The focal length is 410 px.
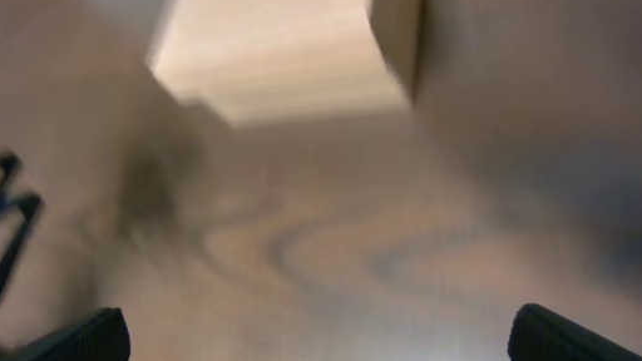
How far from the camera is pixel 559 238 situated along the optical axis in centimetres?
25.5

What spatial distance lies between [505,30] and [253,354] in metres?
0.325

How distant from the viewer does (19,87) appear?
2.344 ft

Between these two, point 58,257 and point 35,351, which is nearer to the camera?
point 35,351

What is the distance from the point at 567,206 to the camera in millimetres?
259

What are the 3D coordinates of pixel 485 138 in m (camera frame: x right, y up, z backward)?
(0.120, 0.030, -0.298)

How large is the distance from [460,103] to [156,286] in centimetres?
33.0

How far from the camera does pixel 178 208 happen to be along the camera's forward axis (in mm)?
422

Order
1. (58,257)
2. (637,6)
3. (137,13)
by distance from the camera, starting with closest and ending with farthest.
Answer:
1. (637,6)
2. (58,257)
3. (137,13)

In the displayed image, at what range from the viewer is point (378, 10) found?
0.260 m

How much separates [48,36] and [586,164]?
844 mm

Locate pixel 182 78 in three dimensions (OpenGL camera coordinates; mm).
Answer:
(-113, 84, -332)

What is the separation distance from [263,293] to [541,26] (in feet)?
0.987

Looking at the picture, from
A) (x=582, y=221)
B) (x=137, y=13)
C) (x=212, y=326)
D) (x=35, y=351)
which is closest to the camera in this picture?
(x=35, y=351)

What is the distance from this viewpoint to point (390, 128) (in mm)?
337

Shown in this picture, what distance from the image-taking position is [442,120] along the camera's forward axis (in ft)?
1.043

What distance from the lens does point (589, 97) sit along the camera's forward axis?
0.274 meters

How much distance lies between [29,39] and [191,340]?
2.376 ft

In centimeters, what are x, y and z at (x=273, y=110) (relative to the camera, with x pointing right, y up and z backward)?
(-4.3, 6.4, -37.5)

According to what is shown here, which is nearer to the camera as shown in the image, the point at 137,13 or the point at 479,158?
the point at 479,158

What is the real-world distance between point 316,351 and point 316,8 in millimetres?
245

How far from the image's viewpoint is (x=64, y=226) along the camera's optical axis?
1.672 feet

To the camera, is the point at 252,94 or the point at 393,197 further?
the point at 252,94
